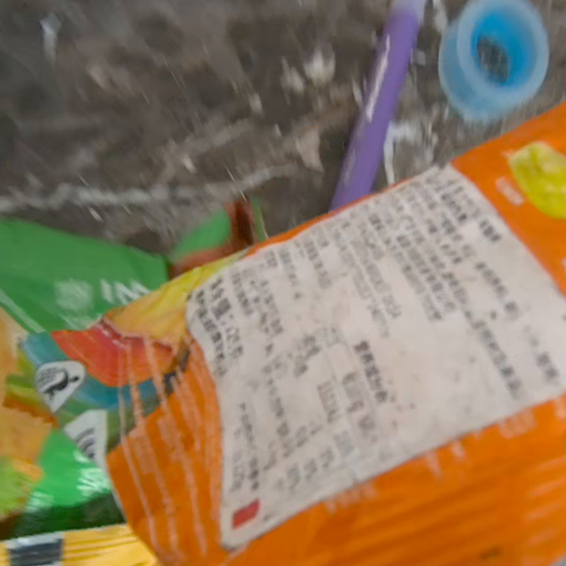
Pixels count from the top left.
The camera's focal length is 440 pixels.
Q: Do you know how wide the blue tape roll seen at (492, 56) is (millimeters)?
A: For the blue tape roll seen at (492, 56), the width is 54 mm.
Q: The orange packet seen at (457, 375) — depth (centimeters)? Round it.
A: The orange packet seen at (457, 375) sits 6 cm from the camera.
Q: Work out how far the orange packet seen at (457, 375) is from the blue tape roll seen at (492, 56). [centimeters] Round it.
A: A string stretched from the orange packet seen at (457, 375) to the blue tape roll seen at (492, 56) would measure 21 cm.
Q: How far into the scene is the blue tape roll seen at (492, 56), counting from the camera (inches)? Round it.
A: The distance from the camera to the blue tape roll seen at (492, 56) is 8 in.
